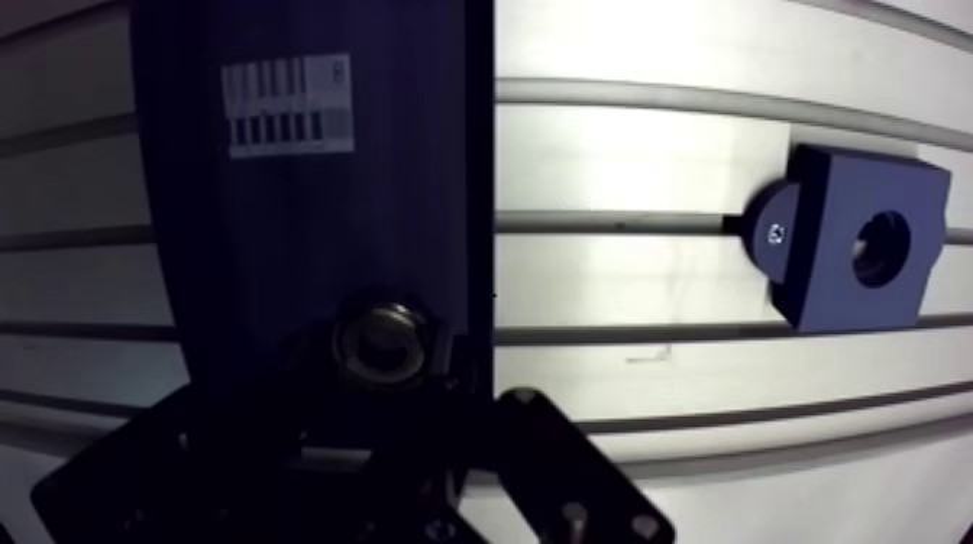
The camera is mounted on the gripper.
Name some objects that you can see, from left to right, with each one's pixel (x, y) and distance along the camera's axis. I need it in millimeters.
1. metal ring: [396, 326]; 170 mm
2. blue block with hole: [868, 230]; 208 mm

